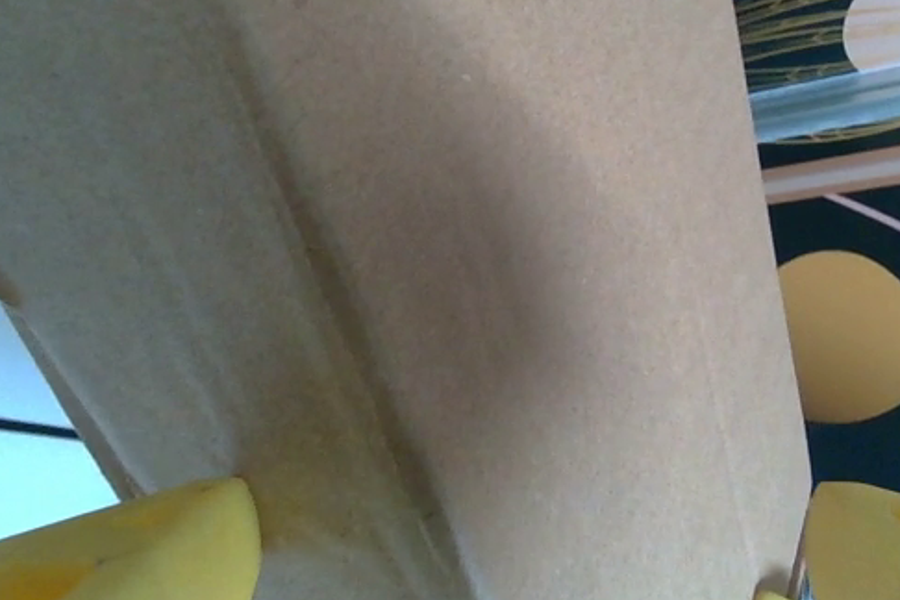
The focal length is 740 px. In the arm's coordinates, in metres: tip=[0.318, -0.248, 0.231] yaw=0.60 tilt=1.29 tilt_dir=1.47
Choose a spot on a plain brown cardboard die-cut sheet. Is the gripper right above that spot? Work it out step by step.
Plain brown cardboard die-cut sheet: at (345, 171)
Going straight down, the gripper lands at: (496, 517)
Offset right in the picture ≈ -0.036 m
Offset up in the picture ≈ 0.033 m
Picture right, in the arm's axes = (cos(yaw), sin(yaw)) = (cos(0.60), sin(0.60)) = (0.825, 0.565)
Picture up, in the arm's axes = (-sin(yaw), cos(yaw)) = (-0.565, 0.825)
Move = offset right × picture right + offset up × picture up = -0.036 × (0.825, 0.565) + 0.033 × (-0.565, 0.825) = (-0.048, 0.007) m
Goal = tip + move = (0.318, -0.248) + (-0.048, 0.007) = (0.270, -0.241) m
Length of the move = √((-0.048)² + 0.007²) = 0.049 m
Lined up (within 0.02 m)? 0.049 ≥ 0.02, so no
